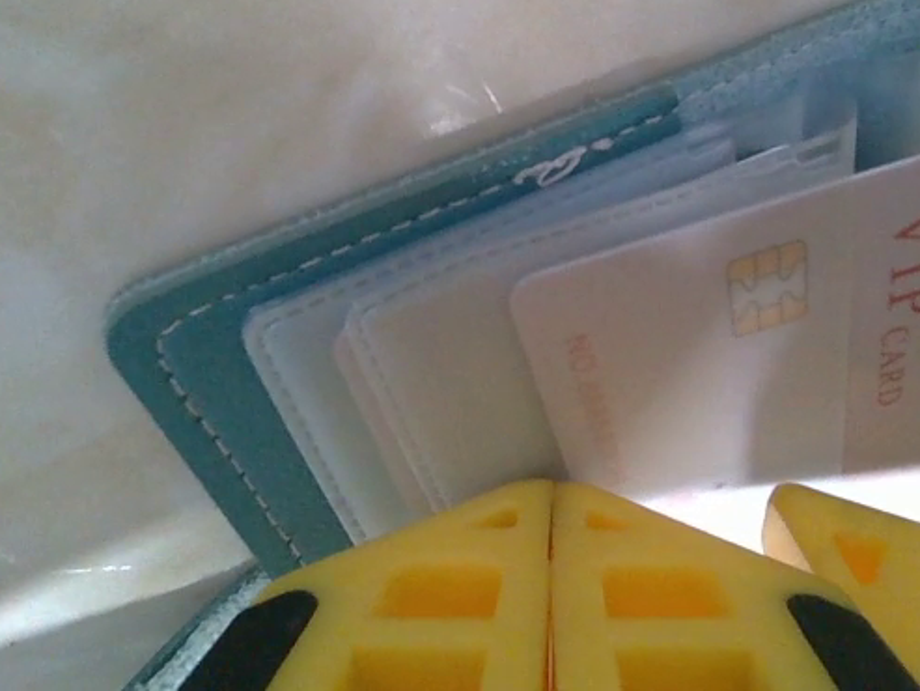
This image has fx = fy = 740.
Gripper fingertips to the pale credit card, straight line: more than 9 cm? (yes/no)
no
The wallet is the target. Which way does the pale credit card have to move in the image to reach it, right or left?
left
